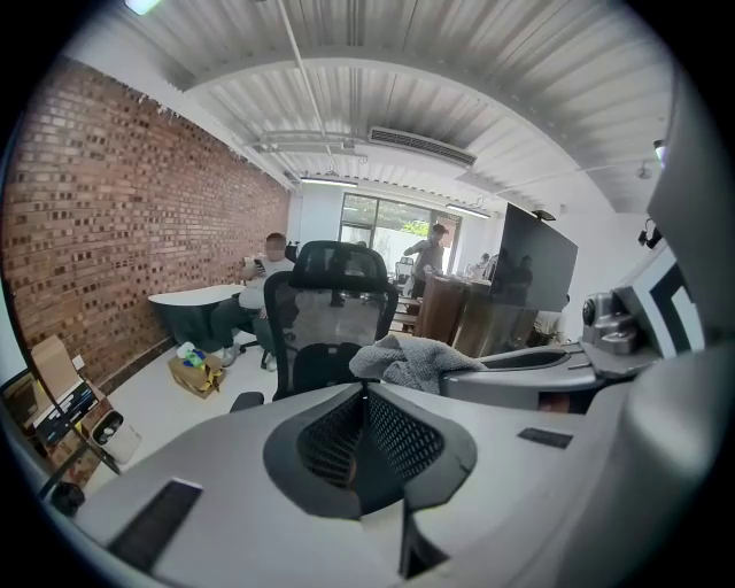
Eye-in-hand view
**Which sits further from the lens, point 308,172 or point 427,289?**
point 308,172

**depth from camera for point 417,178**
2.98 m

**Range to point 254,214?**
2.50 m

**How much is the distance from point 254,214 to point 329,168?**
1.79 m

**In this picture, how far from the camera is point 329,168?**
3.11 m

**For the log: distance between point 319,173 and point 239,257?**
2.59 m

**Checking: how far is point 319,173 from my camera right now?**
3.44 m

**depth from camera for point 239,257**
2.34 m

